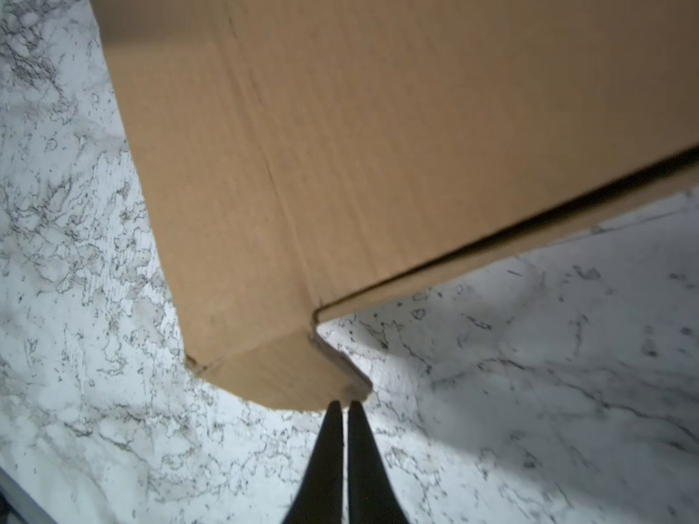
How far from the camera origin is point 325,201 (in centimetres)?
6.6

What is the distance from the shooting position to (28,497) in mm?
234

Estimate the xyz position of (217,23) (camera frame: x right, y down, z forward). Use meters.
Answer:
(-0.039, -0.065, 0.084)

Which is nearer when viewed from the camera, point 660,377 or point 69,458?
point 660,377

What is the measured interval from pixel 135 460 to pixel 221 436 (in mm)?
76

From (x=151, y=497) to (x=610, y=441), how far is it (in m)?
0.24

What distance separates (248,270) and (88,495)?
0.824 feet

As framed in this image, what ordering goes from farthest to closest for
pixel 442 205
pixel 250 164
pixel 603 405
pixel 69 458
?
pixel 69 458 > pixel 603 405 > pixel 250 164 > pixel 442 205

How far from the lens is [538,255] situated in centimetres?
10.5

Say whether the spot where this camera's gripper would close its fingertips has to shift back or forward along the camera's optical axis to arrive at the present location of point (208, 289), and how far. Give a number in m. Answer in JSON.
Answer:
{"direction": "back", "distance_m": 0.018}

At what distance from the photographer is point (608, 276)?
98mm

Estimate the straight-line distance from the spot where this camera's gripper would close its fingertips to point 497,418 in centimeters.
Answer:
5.7

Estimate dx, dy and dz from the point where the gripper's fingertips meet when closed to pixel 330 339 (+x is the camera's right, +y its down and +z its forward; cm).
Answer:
(-0.9, -1.5, 4.0)

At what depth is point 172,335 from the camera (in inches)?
6.84

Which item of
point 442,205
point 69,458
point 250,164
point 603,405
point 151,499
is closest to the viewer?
point 442,205

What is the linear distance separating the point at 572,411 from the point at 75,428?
29.9 cm

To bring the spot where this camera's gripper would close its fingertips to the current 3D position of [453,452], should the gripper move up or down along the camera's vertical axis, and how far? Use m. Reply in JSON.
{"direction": "down", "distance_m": 0.021}

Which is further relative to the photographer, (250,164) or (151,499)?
(151,499)

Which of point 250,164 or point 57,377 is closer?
point 250,164

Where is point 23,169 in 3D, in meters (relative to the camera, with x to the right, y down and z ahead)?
(-0.266, -0.070, 0.235)

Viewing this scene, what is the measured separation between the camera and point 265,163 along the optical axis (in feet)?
0.24

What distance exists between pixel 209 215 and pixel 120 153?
0.17 m

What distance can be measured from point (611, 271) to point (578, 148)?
73 mm

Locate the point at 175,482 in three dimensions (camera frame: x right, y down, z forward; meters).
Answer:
(-0.102, 0.120, 0.174)

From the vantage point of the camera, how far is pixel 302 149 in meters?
0.07

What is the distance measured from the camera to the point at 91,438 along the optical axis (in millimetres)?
203

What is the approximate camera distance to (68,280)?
8.32 inches
